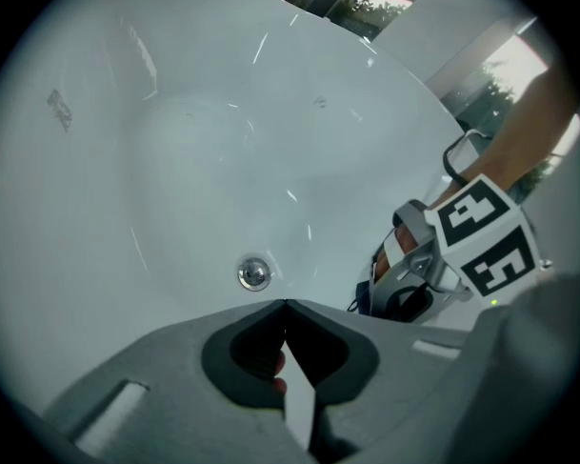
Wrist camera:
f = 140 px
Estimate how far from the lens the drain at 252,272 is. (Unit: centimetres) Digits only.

28.9

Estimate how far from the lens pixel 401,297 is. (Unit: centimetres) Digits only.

15.6

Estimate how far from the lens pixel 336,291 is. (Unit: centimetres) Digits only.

28.7

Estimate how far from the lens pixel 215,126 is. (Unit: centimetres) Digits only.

34.1

